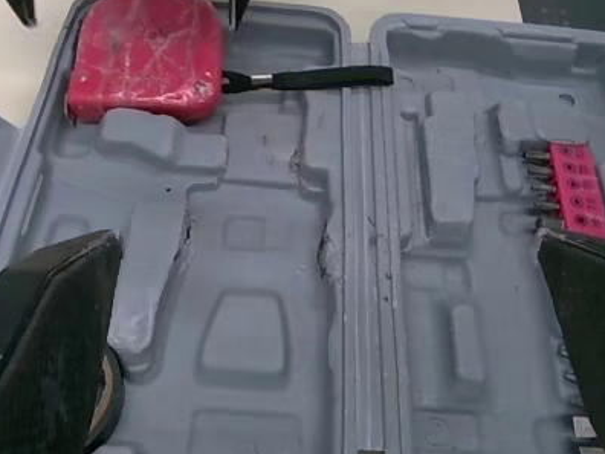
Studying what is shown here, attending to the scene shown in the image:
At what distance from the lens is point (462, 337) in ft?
0.64

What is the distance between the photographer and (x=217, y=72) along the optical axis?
0.23 meters

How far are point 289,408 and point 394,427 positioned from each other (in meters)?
0.03

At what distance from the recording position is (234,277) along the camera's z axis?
0.21 metres

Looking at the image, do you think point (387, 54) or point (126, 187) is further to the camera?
point (387, 54)

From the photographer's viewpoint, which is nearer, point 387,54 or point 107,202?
point 107,202

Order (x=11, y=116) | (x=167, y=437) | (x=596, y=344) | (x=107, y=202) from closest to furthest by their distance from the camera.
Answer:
(x=596, y=344)
(x=167, y=437)
(x=107, y=202)
(x=11, y=116)

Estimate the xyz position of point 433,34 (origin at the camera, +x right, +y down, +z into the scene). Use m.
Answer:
(0.056, -0.083, 0.257)

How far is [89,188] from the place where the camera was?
215 mm

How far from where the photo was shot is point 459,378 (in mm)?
190

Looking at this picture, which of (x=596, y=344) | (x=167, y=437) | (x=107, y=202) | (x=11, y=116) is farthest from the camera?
(x=11, y=116)

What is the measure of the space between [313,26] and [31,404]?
22.1 cm

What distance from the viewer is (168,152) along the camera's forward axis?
0.22m

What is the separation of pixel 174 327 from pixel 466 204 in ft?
0.36

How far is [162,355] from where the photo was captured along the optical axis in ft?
0.62

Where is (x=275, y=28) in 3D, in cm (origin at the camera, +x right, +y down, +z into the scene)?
(-1.1, -8.6, 25.6)

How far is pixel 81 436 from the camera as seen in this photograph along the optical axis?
0.261ft

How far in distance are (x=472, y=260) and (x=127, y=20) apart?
0.540 ft

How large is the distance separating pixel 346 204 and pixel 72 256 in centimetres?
13.7

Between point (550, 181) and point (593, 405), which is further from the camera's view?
point (550, 181)

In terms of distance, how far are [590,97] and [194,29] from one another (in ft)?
0.55

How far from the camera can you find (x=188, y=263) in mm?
207

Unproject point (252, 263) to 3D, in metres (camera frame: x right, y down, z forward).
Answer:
(-0.017, 0.013, 0.209)
